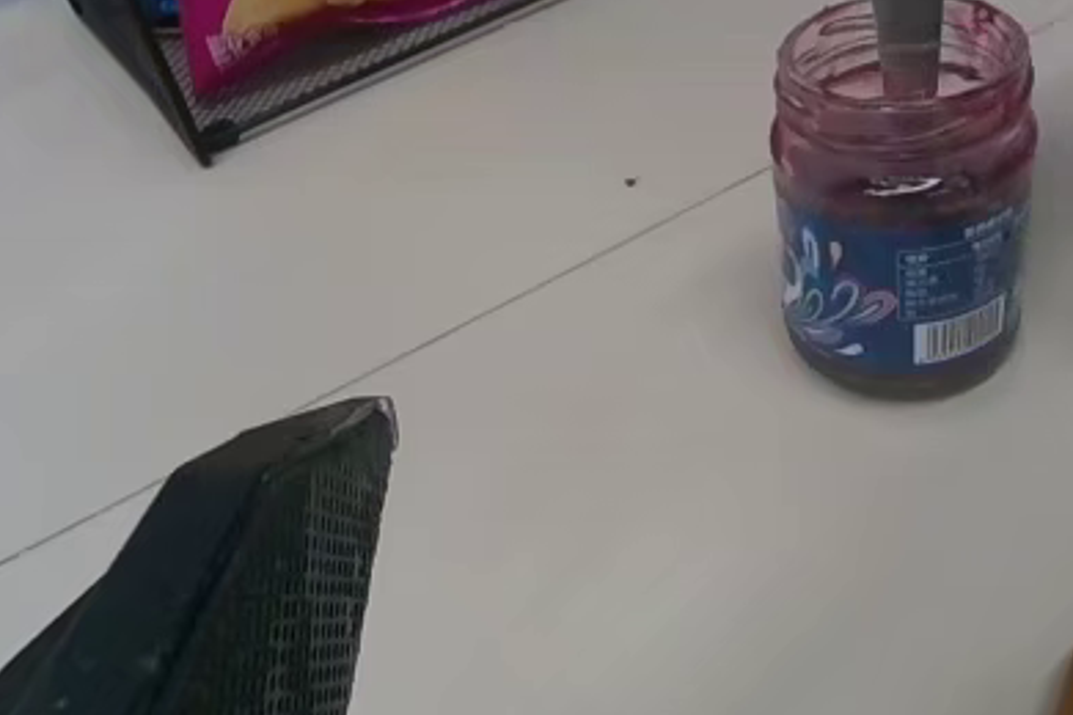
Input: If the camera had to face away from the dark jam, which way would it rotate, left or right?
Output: left
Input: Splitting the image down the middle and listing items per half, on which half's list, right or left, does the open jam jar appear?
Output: right
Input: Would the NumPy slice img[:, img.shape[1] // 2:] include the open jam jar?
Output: yes
